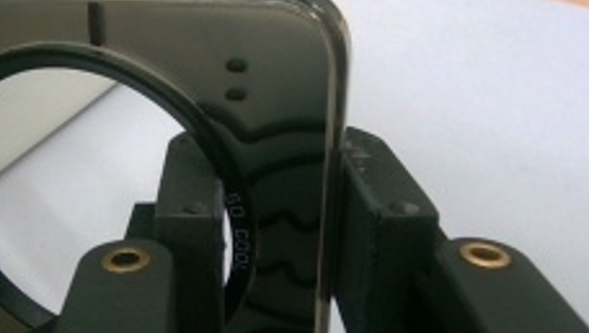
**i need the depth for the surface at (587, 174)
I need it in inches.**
11 inches

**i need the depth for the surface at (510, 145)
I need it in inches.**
12 inches

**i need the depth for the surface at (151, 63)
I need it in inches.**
3 inches

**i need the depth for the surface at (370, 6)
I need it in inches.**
16 inches

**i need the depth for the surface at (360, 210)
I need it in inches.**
3 inches

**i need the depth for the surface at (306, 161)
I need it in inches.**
4 inches

